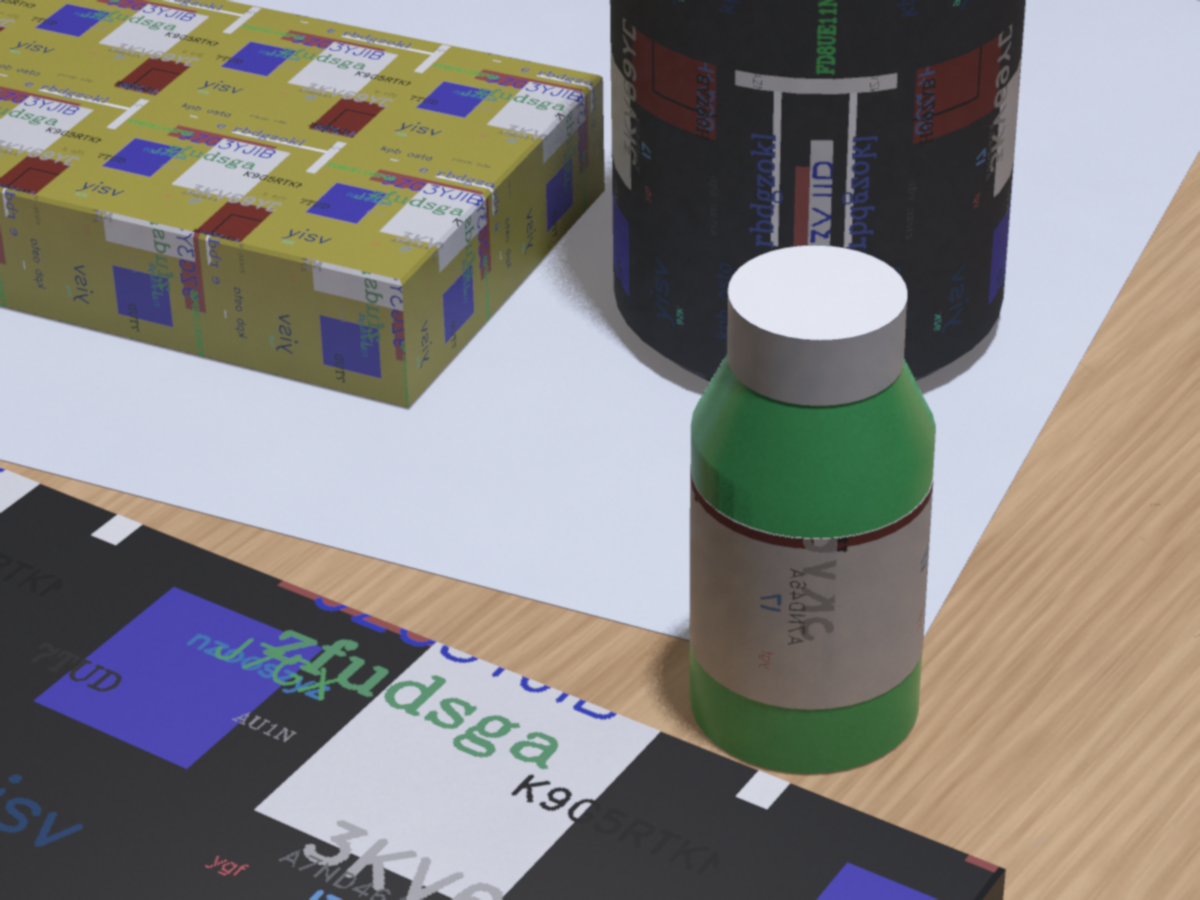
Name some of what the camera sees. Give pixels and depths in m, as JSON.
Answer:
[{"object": "bottle", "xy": [810, 518], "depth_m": 0.501}]

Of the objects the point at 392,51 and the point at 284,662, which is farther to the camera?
the point at 392,51

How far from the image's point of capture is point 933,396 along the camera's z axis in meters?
0.63

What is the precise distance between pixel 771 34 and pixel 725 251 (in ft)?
0.17

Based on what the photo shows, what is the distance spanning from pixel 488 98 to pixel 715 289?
92mm

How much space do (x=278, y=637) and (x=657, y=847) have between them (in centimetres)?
7.9

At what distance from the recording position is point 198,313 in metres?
0.64

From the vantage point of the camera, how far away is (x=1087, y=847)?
516 millimetres

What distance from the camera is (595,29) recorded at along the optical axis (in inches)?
30.52

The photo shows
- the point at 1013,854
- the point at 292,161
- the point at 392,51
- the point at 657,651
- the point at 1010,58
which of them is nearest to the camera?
the point at 1013,854

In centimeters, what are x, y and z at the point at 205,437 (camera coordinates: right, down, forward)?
(-8.3, -0.3, 62.3)

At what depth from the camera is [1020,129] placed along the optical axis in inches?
28.66

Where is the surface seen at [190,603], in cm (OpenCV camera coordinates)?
(-6.7, 2.5, 49.1)

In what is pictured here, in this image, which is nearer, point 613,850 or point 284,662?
point 613,850

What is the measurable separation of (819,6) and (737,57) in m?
0.02

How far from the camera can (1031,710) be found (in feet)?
1.79

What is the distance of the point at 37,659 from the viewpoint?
479 millimetres

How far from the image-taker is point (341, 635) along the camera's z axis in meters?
0.48
